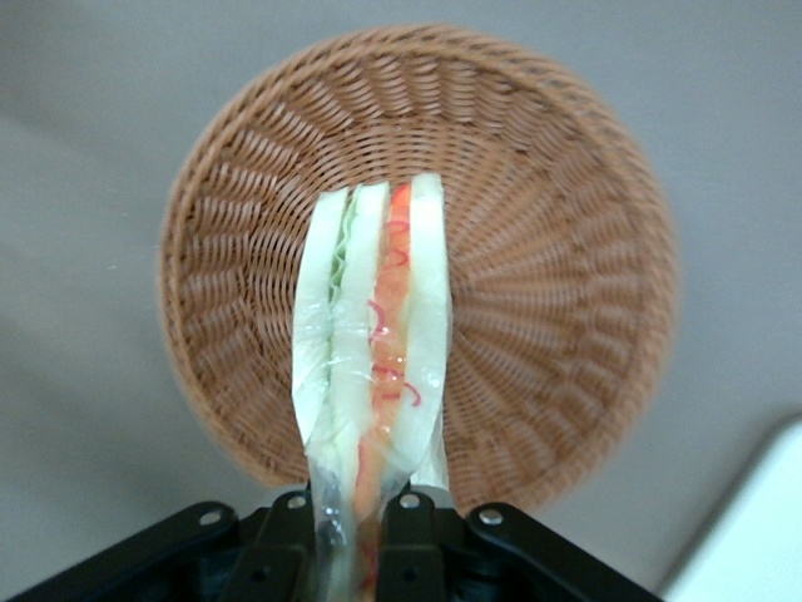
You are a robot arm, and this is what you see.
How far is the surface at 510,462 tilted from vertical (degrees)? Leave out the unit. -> 33
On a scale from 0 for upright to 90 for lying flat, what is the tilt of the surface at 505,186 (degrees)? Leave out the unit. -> 85
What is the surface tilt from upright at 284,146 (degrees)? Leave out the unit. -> 29
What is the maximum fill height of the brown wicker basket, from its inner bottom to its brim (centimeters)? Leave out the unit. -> 4.4
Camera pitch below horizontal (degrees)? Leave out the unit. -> 78
